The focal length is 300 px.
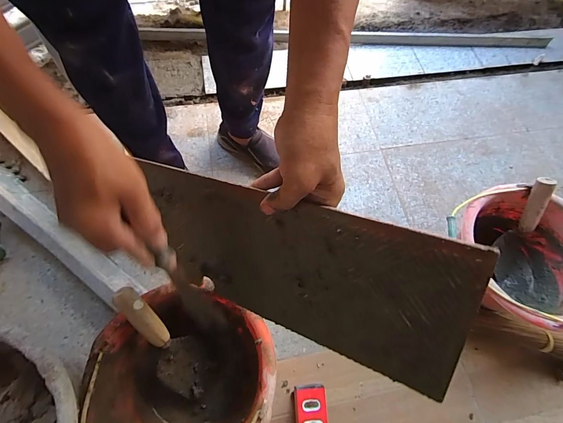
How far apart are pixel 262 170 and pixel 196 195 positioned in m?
0.436

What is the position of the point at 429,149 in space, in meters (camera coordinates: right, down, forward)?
(0.444, -0.185, 0.898)

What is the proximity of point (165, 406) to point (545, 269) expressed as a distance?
33.76 inches

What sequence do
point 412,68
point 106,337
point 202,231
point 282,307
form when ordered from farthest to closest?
1. point 412,68
2. point 106,337
3. point 202,231
4. point 282,307

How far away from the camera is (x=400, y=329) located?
0.299 metres

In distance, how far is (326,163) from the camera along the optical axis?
274 mm

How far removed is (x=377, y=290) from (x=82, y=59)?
50.7 cm

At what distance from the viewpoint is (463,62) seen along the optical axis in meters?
1.093

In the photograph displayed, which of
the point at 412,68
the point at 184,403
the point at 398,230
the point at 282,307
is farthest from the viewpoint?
the point at 412,68

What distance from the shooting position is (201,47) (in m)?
1.061

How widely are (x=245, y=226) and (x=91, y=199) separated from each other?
0.168 metres

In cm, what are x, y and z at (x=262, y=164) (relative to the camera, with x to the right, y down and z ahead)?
(-5.1, -12.6, 79.7)

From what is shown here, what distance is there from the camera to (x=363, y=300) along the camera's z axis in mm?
310

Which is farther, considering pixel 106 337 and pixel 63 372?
pixel 106 337

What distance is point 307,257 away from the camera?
32.9cm

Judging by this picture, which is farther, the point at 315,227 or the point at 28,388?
the point at 28,388

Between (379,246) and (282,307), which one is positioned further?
(282,307)

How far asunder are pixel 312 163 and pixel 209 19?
451 mm

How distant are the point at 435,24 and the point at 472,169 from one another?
70.0 cm

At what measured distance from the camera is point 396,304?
0.292 m

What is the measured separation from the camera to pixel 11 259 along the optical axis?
2.256 ft

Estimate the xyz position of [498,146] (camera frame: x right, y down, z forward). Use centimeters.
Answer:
(67.1, -20.1, 92.4)

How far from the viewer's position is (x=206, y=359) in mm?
569
